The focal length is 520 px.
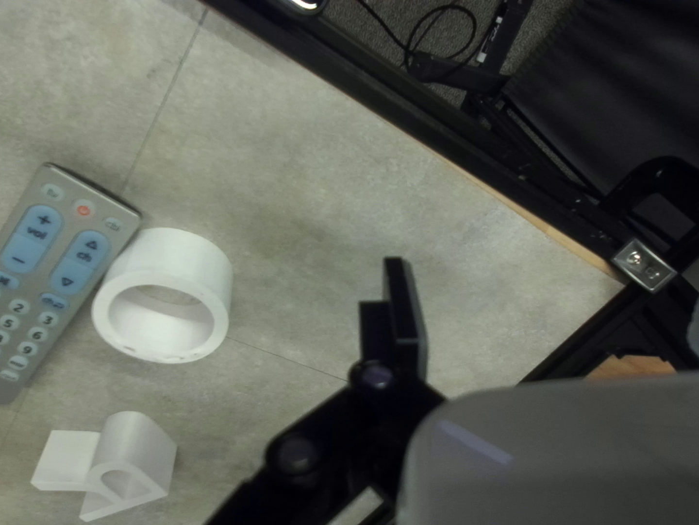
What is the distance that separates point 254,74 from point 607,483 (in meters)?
0.219

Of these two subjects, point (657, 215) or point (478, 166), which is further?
point (657, 215)

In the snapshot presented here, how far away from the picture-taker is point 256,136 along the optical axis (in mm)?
255

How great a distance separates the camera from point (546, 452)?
7.0 centimetres

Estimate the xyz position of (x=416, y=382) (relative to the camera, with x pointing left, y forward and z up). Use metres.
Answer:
(-0.013, 0.103, -0.024)

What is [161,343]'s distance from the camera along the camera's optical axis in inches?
11.05

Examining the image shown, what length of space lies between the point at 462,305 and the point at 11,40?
0.267m

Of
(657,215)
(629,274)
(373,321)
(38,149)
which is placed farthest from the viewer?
(657,215)

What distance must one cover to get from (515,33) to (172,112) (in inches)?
40.41

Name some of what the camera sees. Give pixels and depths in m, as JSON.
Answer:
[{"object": "table", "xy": [291, 194], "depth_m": 0.275}, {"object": "remote", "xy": [29, 283], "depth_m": 0.264}]

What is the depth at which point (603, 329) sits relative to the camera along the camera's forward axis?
33.8 centimetres

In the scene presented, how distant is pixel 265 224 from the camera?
284mm

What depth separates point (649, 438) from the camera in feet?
0.233

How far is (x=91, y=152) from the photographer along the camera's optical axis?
0.251m

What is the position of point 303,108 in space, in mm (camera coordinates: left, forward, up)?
(22, 249, 73)

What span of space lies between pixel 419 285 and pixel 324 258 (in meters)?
0.062

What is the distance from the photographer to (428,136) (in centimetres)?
26.3
